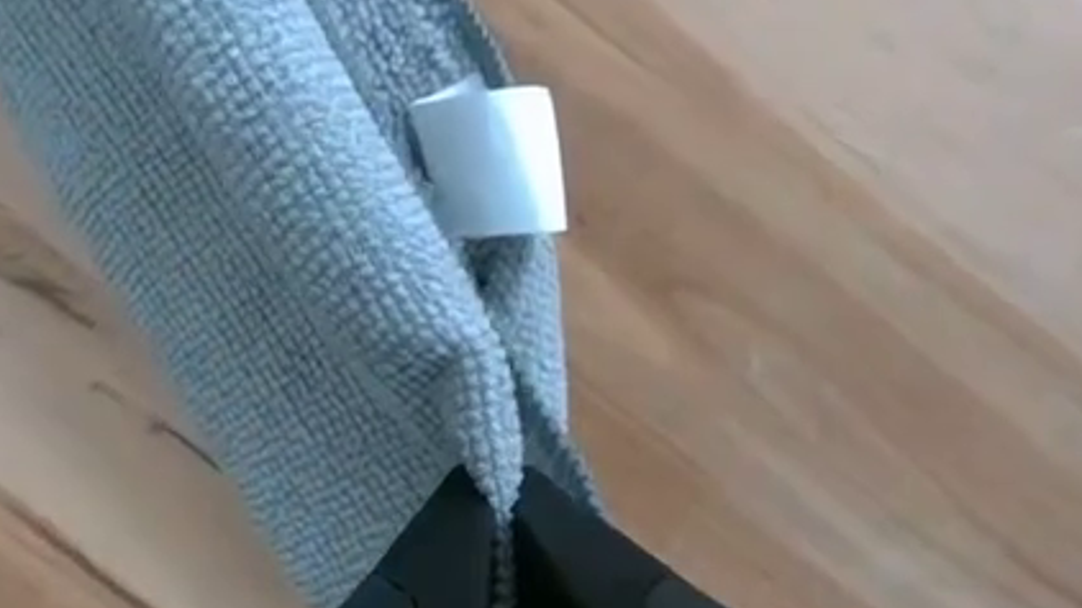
> Determine whether the white tag located at x=491, y=160 is narrower than 2 inches.
yes
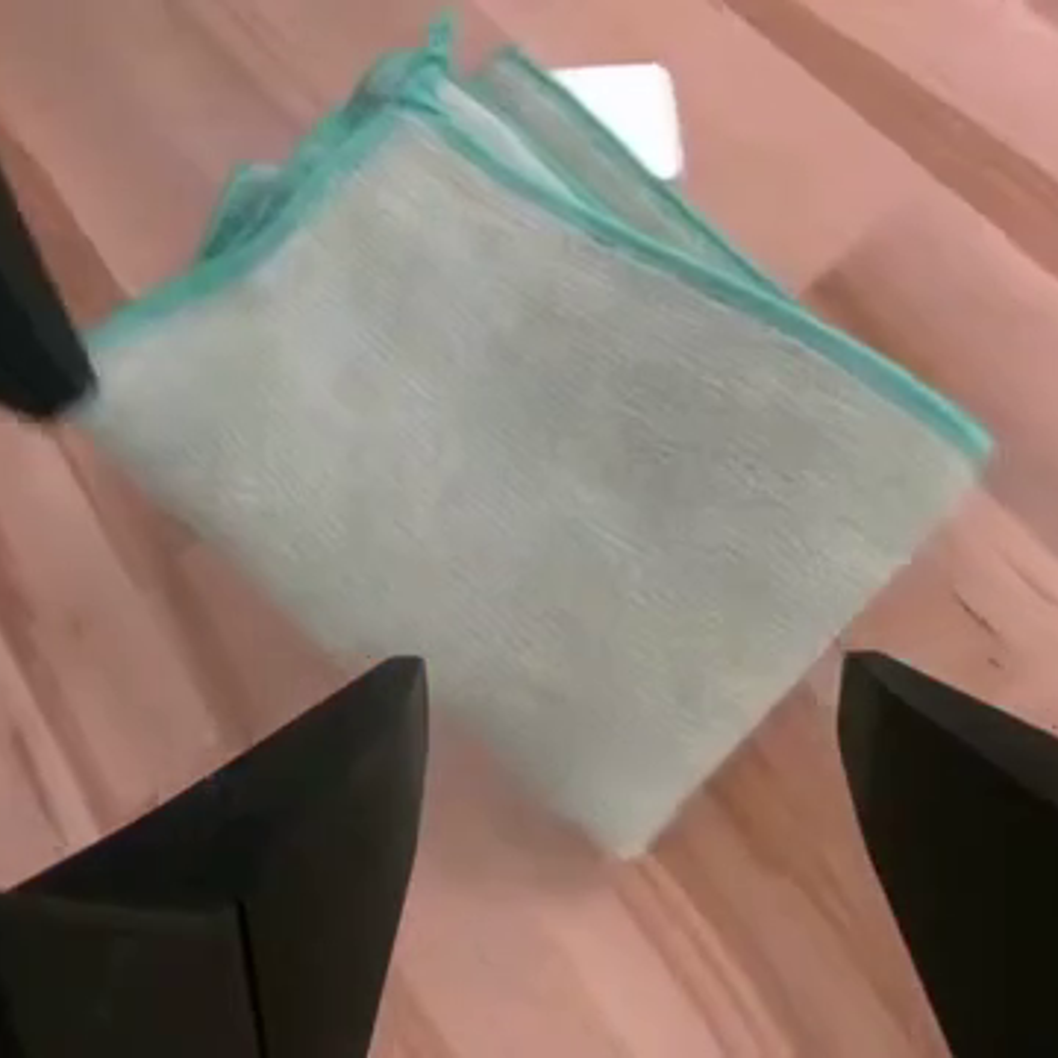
> Determine whether the towel located at x=536, y=504 is narrower than 8 inches.
yes
